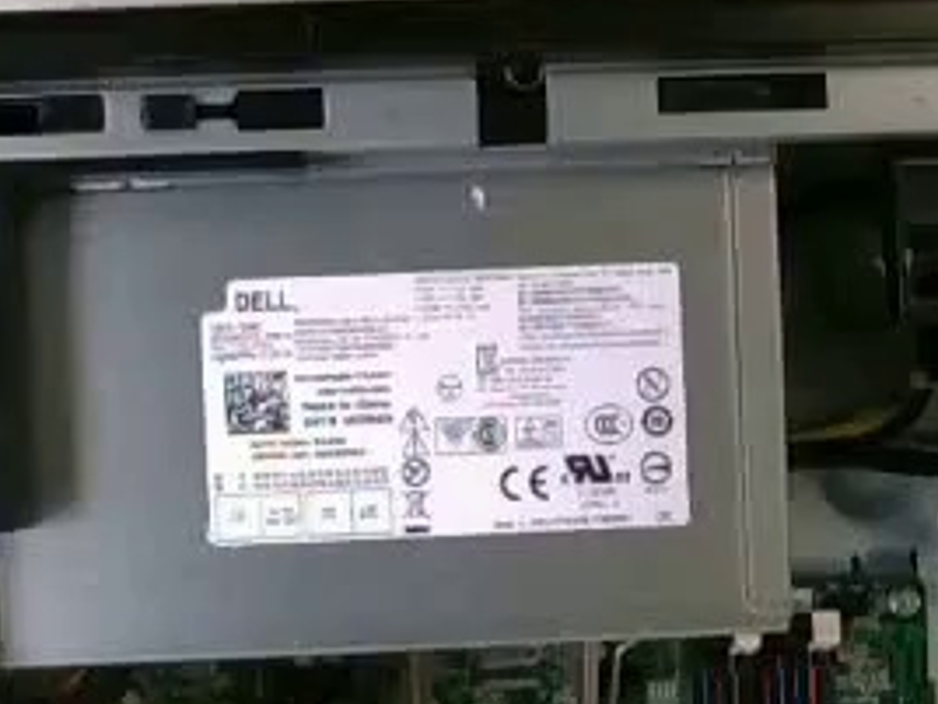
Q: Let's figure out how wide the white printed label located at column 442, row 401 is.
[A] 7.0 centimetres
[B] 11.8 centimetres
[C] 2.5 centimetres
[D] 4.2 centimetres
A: D
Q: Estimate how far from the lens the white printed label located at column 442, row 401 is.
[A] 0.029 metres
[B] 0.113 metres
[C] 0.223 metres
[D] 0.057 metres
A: C
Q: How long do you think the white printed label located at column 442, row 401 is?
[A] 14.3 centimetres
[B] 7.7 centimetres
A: B
